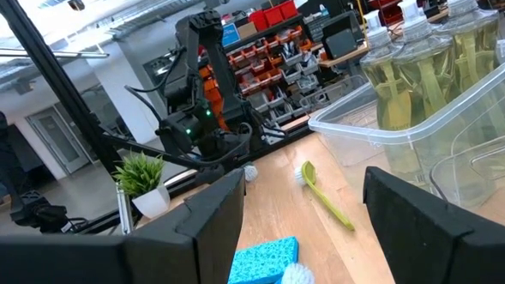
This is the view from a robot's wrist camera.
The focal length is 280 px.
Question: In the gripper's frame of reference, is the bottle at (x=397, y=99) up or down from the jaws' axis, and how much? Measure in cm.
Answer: down by 2.9 centimeters

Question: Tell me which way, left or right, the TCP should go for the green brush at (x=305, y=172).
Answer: right

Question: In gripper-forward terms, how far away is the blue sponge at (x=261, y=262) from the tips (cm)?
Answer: 18.8 centimeters

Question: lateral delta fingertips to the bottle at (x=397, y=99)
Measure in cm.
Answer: right by 14.2 centimeters

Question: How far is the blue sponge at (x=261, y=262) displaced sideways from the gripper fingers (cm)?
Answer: left by 2.9 centimeters

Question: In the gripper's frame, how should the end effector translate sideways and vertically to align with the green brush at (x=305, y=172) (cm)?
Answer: right by 4.5 centimeters, down by 19.9 centimeters

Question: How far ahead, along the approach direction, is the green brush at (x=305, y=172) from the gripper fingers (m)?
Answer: 0.363 meters

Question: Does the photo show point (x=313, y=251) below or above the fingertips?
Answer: below

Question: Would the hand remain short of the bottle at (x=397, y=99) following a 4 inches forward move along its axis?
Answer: yes

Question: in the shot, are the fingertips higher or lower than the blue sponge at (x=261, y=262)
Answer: higher

